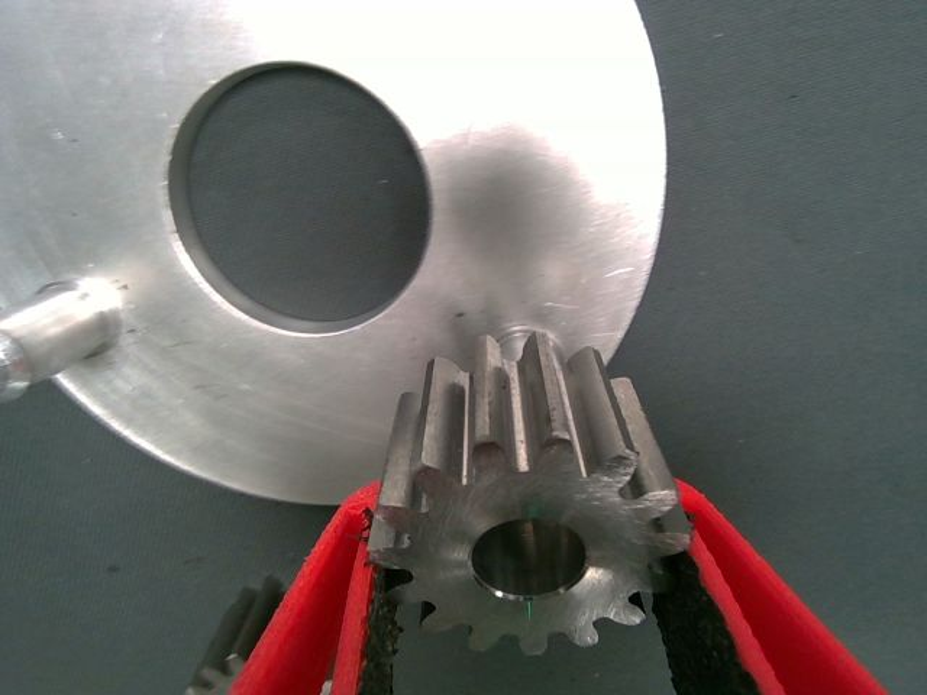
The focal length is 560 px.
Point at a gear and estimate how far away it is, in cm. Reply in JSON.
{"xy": [529, 513], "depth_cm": 7.2}
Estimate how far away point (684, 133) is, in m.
0.101
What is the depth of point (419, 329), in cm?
10.9
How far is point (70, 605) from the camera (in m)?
0.155
